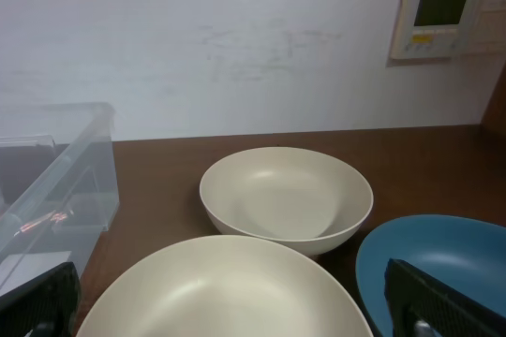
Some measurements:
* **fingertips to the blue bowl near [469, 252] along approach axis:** 6.7 inches.
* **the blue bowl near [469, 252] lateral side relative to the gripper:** Right.
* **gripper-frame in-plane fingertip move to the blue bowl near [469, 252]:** Right: 9.6 inches / down: 5.2 inches.
